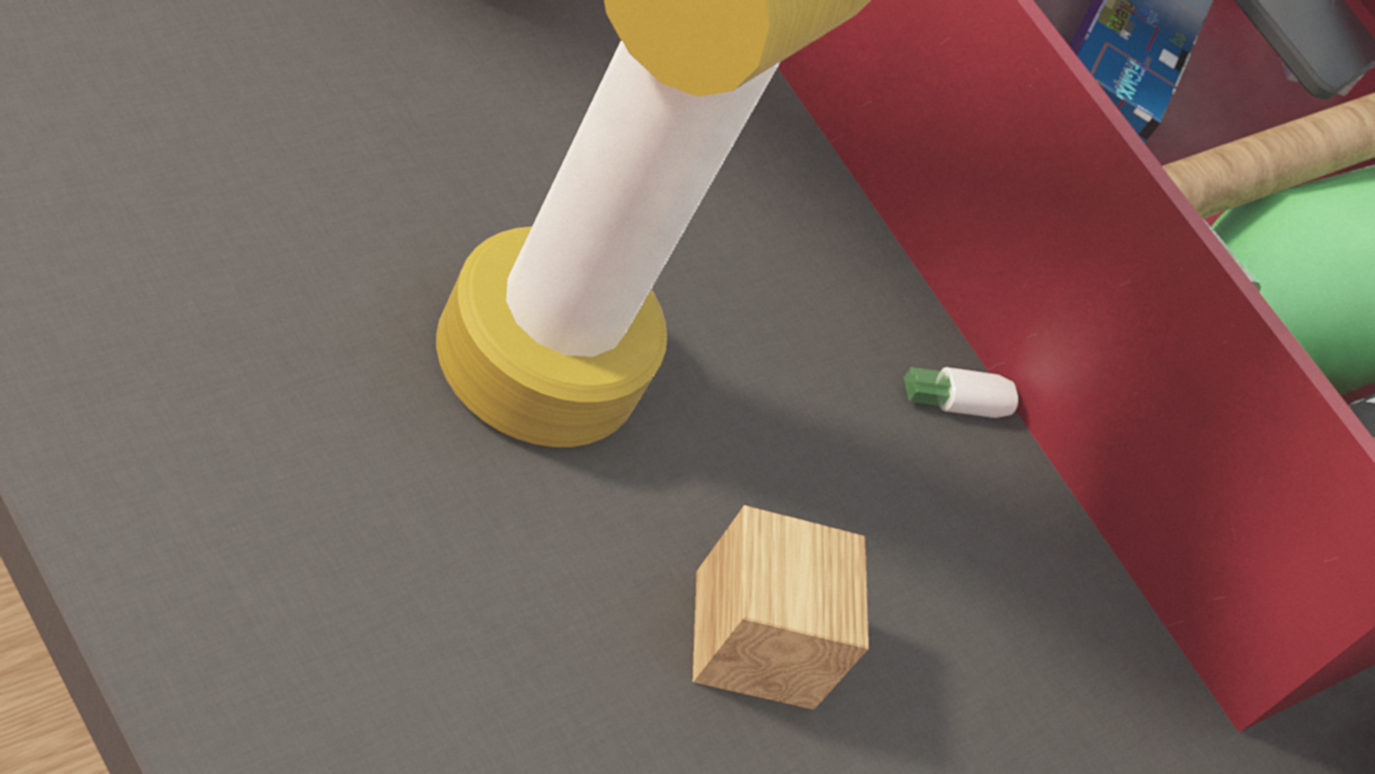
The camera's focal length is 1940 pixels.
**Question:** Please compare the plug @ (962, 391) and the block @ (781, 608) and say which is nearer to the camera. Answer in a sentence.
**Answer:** Measured from the camera, the closer of the plug @ (962, 391) and the block @ (781, 608) is the block.

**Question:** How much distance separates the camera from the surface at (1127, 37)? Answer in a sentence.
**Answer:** Seen from the camera, the surface at (1127, 37) lies at a depth of 34.3 inches.

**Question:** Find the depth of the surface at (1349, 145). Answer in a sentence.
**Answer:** Seen from the camera, the surface at (1349, 145) lies at a depth of 30.8 inches.

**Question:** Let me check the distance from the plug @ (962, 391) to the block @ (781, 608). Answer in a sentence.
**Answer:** The straight-line distance between the plug @ (962, 391) and the block @ (781, 608) is 6.6 inches.

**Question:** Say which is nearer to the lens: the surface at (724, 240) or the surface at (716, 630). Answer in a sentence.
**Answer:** Looking at the surface at (724, 240) and the surface at (716, 630), what sits nearer the lens is the surface at (716, 630).

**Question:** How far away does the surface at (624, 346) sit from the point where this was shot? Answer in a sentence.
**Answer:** The camera sees the surface at (624, 346) at a depth of 26.0 inches.

